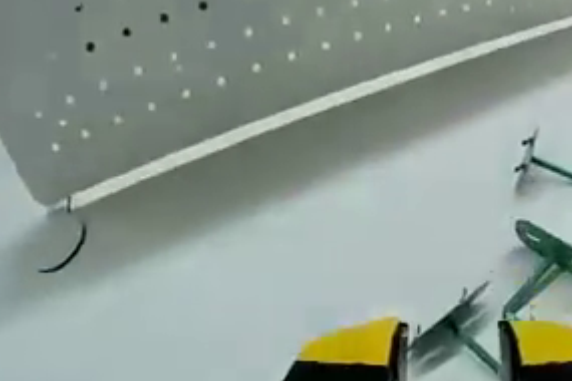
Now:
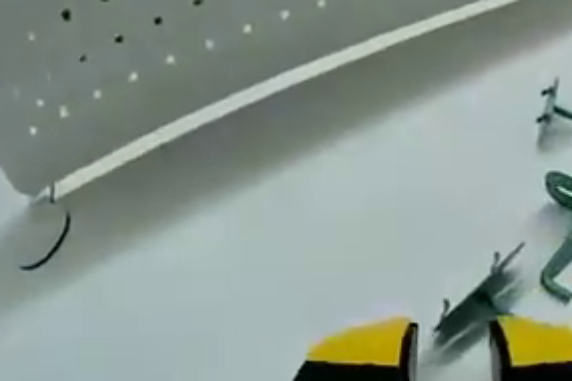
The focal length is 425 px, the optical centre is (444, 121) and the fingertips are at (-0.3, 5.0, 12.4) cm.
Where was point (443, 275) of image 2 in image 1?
[416, 301]
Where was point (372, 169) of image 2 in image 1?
[364, 206]
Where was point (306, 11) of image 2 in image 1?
[311, 53]
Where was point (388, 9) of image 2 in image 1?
[388, 52]
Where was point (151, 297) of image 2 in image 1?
[163, 306]
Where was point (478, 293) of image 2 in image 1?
[447, 321]
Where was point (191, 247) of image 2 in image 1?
[201, 264]
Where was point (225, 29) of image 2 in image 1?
[236, 67]
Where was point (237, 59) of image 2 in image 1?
[247, 95]
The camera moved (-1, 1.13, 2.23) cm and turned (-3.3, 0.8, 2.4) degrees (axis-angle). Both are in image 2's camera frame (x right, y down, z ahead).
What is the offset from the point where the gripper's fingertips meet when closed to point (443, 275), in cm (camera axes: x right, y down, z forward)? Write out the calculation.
In image 1: (416, 301)
Lens distortion: too large to triangulate
Estimated depth ≈ 15.5 cm
Right of the camera ≈ -0.1 cm
Down from the camera ≈ 5.9 cm
From the fingertips = (right, down, depth) - fingertips = (-0.1, 5.9, 15.5) - (-0.3, 5.0, 12.4) = (0.2, 0.9, 3.1) cm
Would the fingertips close on that exact spot? no
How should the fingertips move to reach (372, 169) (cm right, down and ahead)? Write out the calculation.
In image 1: (364, 206)
Lens distortion: too large to triangulate
Estimated depth ≈ 20.5 cm
Right of the camera = (x - centre x) * depth / focal length = (372 - 444) * 20.5 / 425 = -3.5 cm
Down from the camera = (y - centre y) * depth / focal length = (169 - 121) * 20.5 / 425 = 2.3 cm
From the fingertips = (right, down, depth) - fingertips = (-3.5, 2.3, 20.5) - (-0.3, 5.0, 12.4) = (-3.2, -2.7, 8.1) cm
Would the fingertips close on that exact spot? no
